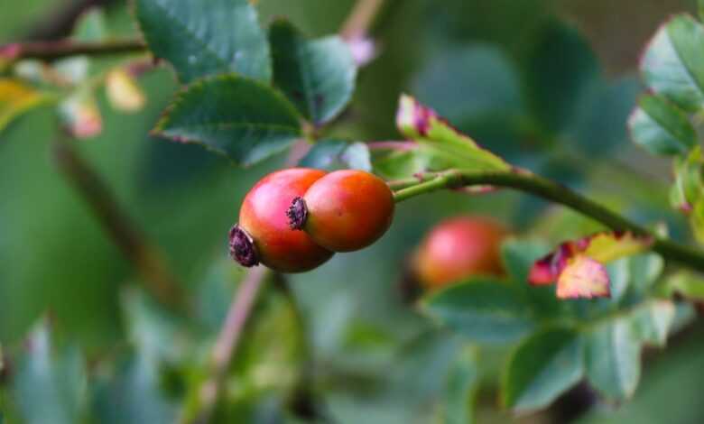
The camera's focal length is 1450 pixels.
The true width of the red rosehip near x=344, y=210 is 13 mm.
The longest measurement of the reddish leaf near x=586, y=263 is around 24 mm.
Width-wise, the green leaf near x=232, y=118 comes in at 15 mm.
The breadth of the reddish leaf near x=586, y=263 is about 11 mm.
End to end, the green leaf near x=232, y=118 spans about 26 mm.
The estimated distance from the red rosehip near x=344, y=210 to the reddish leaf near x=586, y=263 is 51 mm.
